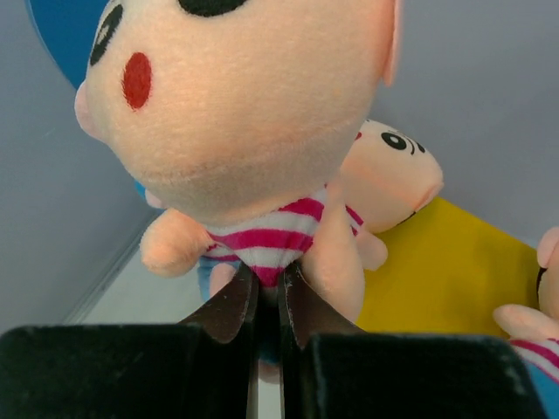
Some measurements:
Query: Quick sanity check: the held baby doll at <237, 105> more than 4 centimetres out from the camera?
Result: Yes
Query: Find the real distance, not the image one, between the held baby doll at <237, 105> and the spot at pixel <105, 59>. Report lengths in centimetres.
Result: 4.5
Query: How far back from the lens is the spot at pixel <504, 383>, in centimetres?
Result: 3.1
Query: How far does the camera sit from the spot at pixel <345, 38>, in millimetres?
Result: 84
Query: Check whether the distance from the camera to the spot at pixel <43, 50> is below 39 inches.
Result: Yes
